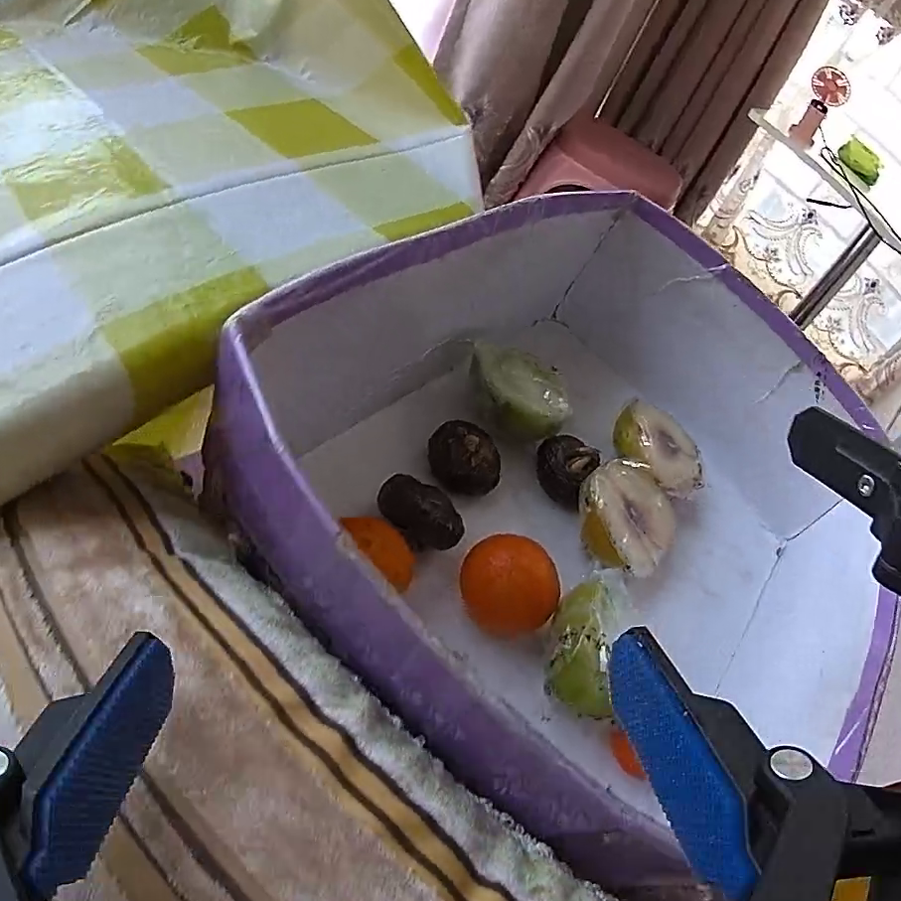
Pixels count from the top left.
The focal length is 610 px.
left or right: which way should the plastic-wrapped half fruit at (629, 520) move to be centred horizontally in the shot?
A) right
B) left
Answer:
B) left
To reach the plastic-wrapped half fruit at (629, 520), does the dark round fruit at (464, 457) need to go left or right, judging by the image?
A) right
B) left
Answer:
A) right
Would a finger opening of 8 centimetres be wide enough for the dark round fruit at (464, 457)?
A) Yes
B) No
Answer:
A) Yes
